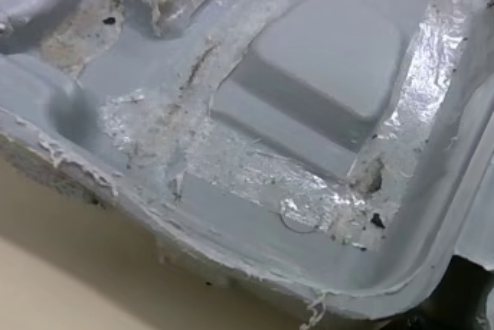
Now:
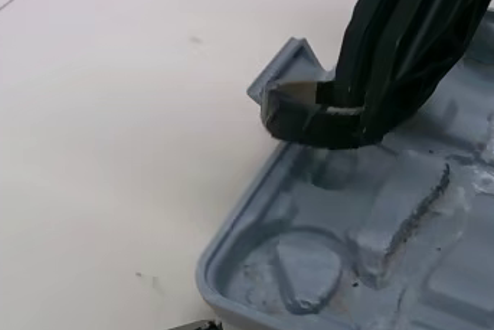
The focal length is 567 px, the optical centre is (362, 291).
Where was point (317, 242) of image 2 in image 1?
out of view
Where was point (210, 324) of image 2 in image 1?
on the gripper
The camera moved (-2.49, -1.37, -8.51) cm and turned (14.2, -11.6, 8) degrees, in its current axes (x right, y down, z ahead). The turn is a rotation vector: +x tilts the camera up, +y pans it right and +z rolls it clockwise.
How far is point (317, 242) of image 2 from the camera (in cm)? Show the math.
Match in image 1: out of view, so can't triangulate
Estimated depth ≈ 20.7 cm
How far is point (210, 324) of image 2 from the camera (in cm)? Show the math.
Match in image 1: it moves with the camera, so can't triangulate
Estimated depth ≈ 9.9 cm
